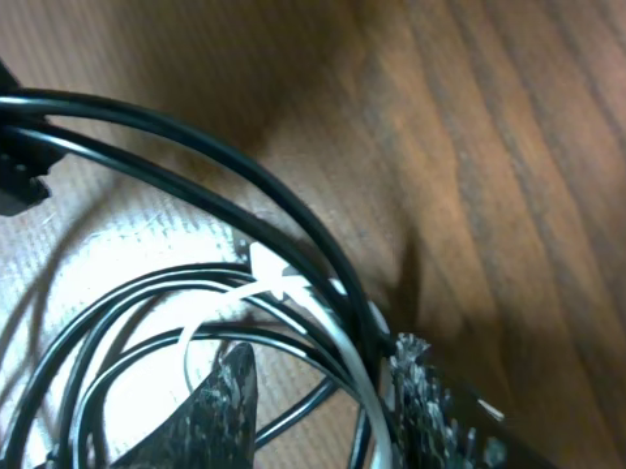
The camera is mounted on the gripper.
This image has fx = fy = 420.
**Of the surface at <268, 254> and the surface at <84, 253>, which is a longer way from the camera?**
The farther one is the surface at <84, 253>.

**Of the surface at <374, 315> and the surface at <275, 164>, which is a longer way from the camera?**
The farther one is the surface at <275, 164>.

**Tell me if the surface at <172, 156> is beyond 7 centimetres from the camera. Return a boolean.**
True

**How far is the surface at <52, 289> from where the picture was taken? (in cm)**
Its depth is about 14.4 centimetres.

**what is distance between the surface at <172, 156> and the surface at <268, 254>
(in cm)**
They're about 5.0 centimetres apart.

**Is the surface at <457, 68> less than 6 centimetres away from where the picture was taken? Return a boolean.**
False

